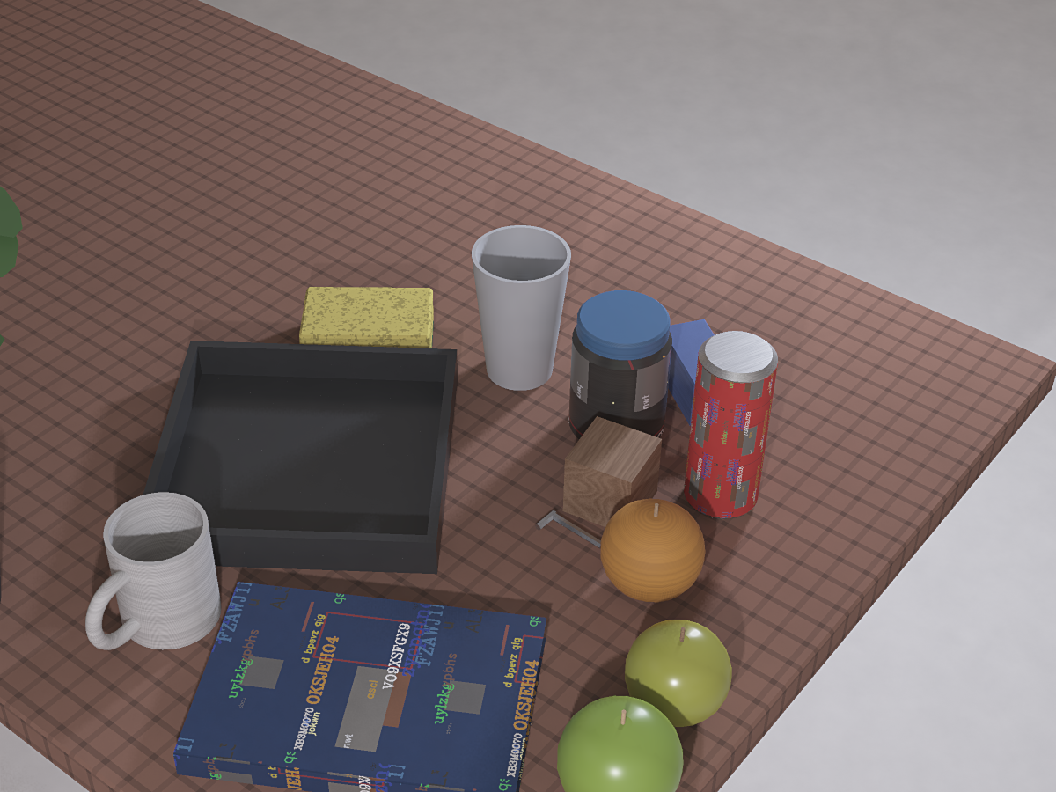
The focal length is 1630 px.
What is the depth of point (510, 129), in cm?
279.9
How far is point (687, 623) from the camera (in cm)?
100.2
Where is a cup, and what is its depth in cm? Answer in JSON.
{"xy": [520, 305], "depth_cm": 119.3}
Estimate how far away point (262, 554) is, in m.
1.102
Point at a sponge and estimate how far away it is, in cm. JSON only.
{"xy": [368, 317], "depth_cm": 126.7}
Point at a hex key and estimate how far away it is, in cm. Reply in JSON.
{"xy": [568, 526], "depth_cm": 113.9}
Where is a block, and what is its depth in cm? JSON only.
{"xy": [610, 471], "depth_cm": 111.5}
